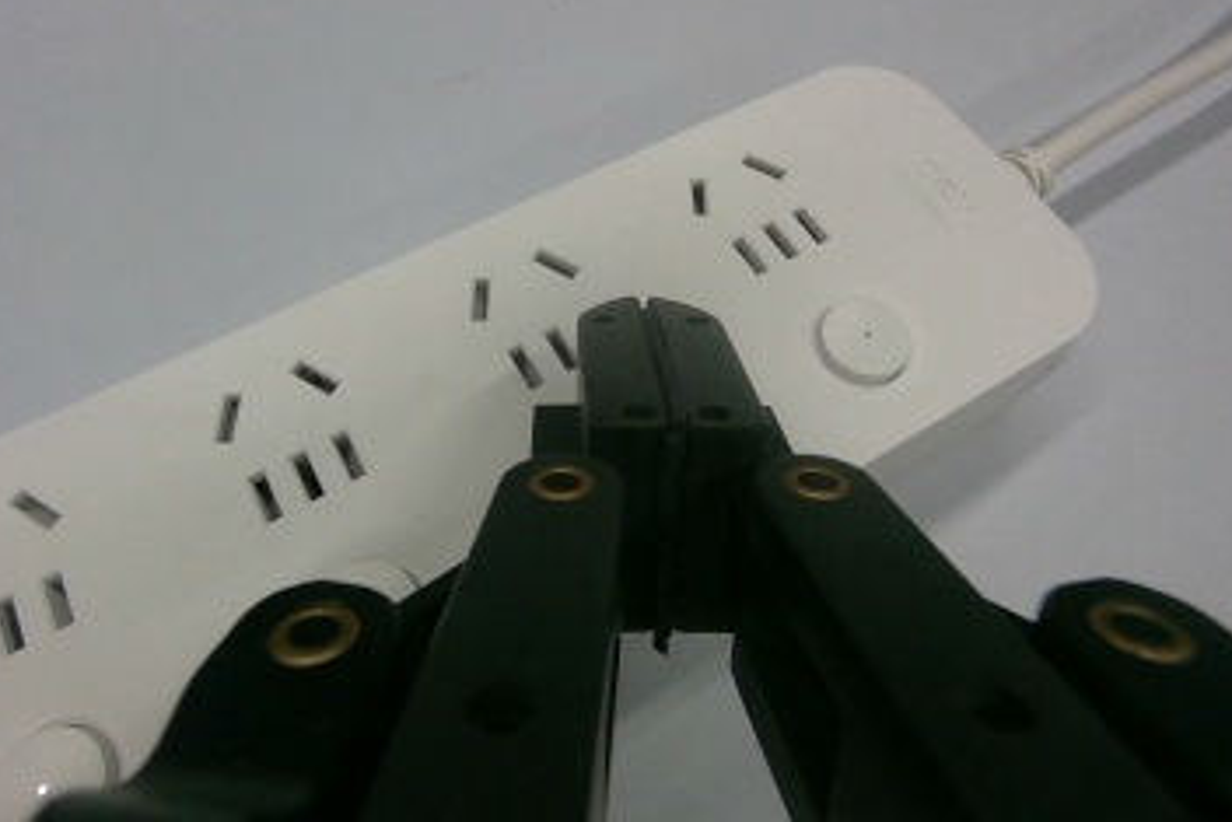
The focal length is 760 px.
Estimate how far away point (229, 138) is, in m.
0.176
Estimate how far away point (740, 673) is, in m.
0.084
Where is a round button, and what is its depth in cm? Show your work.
Location: (866, 334)
Edges: (817, 344), (911, 344)
Size in pixels = 911 − 817 = 94 px
Physical size ≈ 1.5 cm
Distance = focal length × physical size ÷ size in pixels = 760 × 1.5 ÷ 94 = 12.1 cm
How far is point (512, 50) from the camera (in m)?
0.190
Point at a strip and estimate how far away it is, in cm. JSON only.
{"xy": [376, 334], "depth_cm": 12.0}
